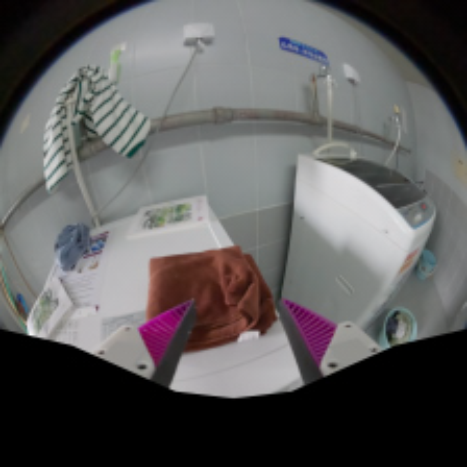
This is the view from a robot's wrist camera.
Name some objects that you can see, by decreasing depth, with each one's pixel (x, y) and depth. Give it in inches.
- grey pipe: [219, 115], 17.1 in
- white washing machine: [359, 228], 15.6 in
- brown folded cloth: [230, 292], 9.2 in

